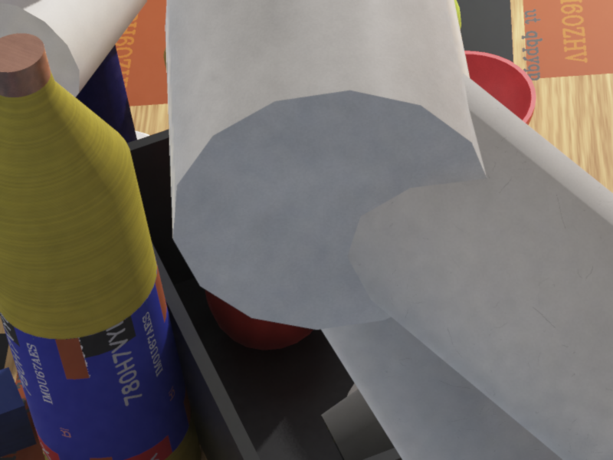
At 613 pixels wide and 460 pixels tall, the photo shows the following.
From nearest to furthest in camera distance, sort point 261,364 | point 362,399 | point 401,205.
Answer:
point 401,205
point 362,399
point 261,364

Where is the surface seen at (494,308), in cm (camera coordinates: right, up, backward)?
(6.0, -2.5, -67.7)

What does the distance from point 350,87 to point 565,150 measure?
76.3 centimetres

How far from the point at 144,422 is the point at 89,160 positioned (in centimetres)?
17.8

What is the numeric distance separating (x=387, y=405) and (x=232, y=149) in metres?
0.16

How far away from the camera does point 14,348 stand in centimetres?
113.9

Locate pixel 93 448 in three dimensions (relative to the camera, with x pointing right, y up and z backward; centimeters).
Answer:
(-11.7, -12.0, -116.8)

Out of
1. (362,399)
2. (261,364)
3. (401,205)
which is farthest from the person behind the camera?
(261,364)

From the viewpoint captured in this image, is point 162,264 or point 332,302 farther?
point 162,264

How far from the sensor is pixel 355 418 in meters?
1.14

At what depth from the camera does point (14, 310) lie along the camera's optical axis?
1.11 metres

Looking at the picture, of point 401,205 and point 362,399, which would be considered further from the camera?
point 362,399

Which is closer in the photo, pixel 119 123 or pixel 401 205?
pixel 401 205

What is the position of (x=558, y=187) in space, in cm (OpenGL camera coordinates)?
(8.1, 1.4, -68.5)

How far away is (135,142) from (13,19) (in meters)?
0.10

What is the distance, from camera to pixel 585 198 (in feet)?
2.25

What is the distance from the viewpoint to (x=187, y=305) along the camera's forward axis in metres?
1.33

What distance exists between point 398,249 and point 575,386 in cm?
7.1

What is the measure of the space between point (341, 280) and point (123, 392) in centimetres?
45.6

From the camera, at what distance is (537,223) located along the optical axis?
0.68 metres

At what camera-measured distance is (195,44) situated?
704 millimetres

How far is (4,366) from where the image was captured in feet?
4.32

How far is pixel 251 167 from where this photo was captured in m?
0.67
